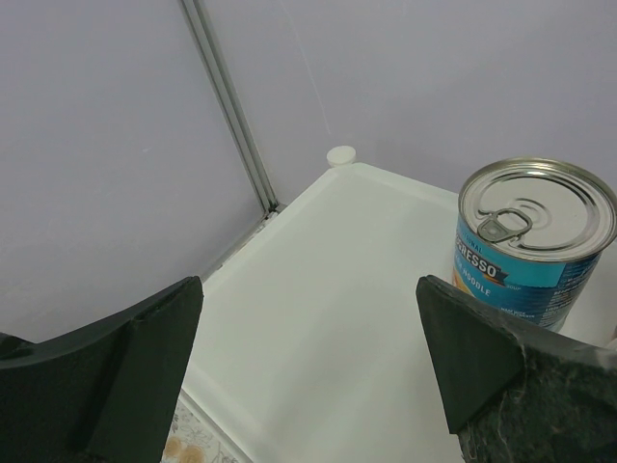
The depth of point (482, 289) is 24.2 centimetres.
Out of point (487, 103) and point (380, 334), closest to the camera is point (380, 334).
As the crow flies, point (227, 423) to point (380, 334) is 13.3 centimetres.
